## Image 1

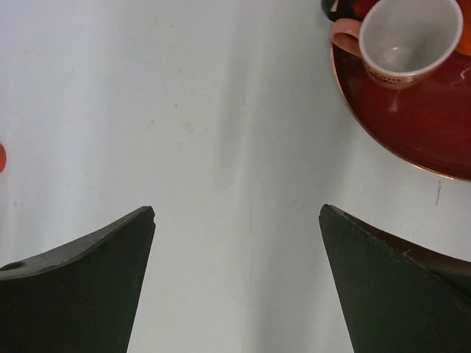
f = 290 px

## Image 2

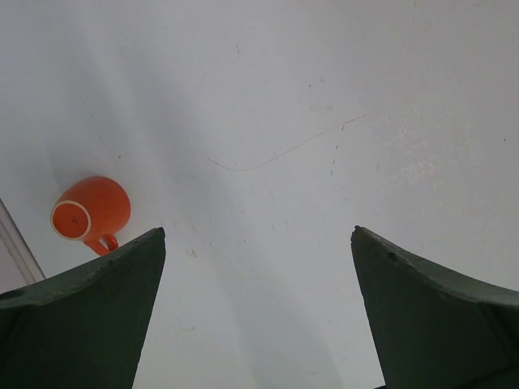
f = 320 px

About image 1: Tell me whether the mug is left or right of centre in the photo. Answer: Right.
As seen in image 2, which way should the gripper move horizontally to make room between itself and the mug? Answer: Right.
